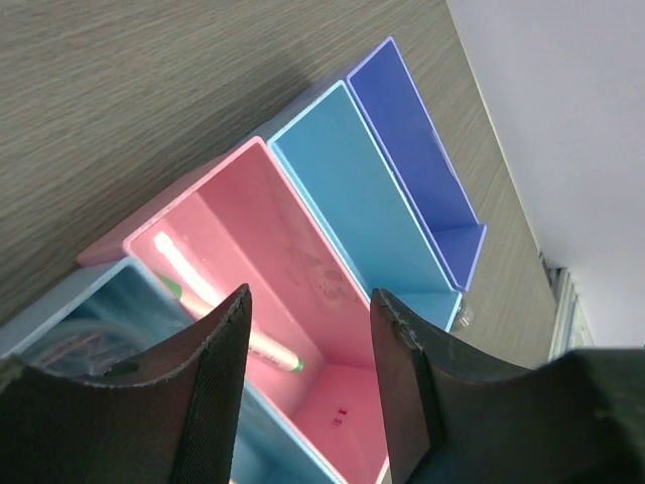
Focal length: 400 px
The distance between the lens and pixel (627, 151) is 0.590 m.
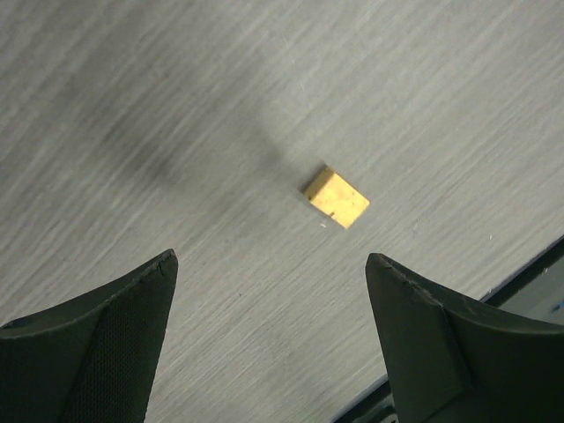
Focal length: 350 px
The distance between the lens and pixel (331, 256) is 0.231 m.
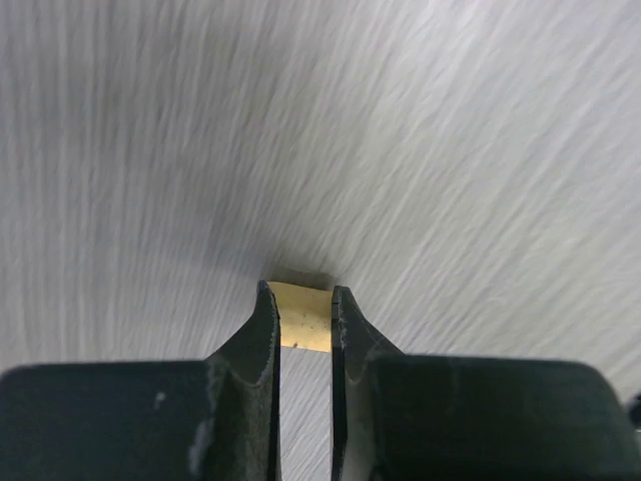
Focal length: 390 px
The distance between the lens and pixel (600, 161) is 0.129 m.
